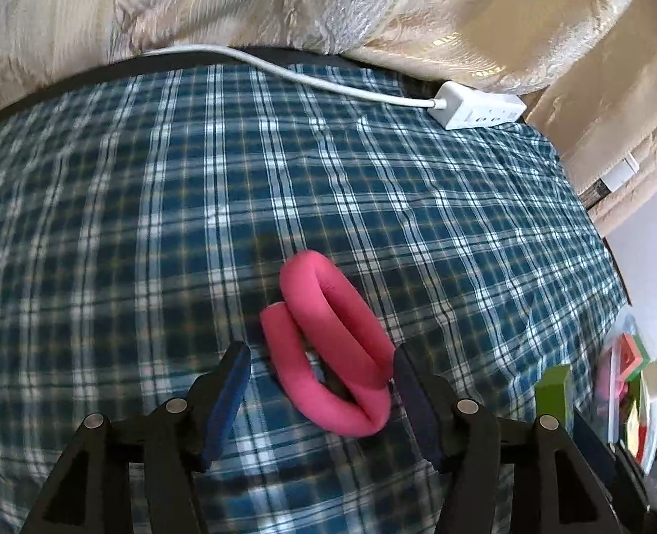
From the viewpoint of this photo, point 461,108 is 233 mm away.
Of point 233,517 and point 532,447, the one with the larger depth is point 233,517.
Weighing point 530,393 against point 75,313 for camera distance, the nearer is point 75,313.
Measured from the camera, point 145,433 is 61 mm away.
The range from the camera to point 303,325 is 120 mm.
The Euclidean distance from point 303,325 to point 75,313 measures 115 mm.
The 3D distance between point 145,433 and point 233,517 comes to 66 mm.
